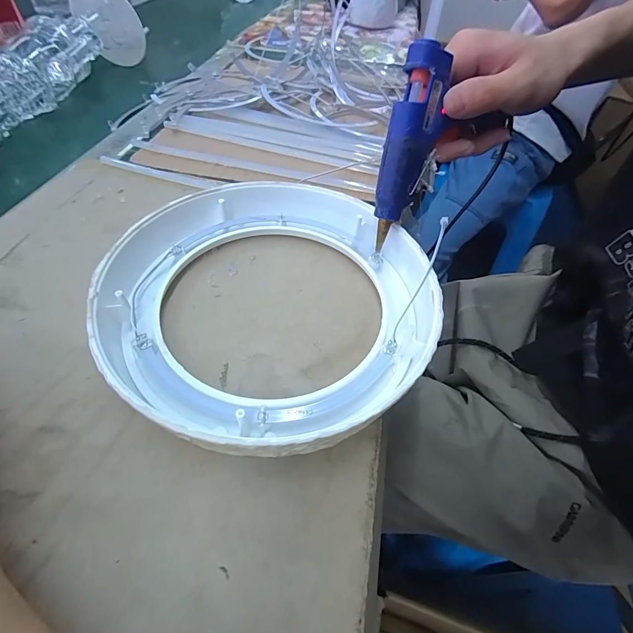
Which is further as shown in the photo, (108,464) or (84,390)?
(84,390)

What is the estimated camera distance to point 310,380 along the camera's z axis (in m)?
0.216

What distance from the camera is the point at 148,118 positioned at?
0.428 metres

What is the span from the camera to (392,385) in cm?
21.3

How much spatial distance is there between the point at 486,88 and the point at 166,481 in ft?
0.988

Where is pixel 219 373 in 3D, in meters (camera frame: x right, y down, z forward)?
(-0.061, 0.035, 0.216)

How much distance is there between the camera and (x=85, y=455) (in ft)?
0.591

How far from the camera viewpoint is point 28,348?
0.216m

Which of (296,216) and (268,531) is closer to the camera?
(268,531)

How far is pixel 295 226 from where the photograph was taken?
29.3 cm

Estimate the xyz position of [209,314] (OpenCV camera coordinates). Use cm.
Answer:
(-7.5, -0.1, 24.2)

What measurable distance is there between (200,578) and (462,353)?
0.278m

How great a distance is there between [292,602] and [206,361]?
5.22 inches

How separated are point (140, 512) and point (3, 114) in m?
0.478

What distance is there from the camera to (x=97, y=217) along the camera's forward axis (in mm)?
299

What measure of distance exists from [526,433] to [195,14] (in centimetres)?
120.2

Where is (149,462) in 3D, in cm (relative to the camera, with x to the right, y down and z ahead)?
(-8.7, 7.7, 18.1)

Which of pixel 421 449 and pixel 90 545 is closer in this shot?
pixel 90 545

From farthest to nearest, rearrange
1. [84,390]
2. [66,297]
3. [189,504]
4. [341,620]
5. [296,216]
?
[296,216] > [66,297] > [84,390] > [189,504] > [341,620]

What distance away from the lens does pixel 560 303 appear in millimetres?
367

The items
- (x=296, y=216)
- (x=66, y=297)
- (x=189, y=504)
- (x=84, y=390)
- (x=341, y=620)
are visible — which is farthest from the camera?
(x=296, y=216)

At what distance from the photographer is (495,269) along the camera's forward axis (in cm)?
96.2

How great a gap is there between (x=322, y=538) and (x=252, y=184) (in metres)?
0.256
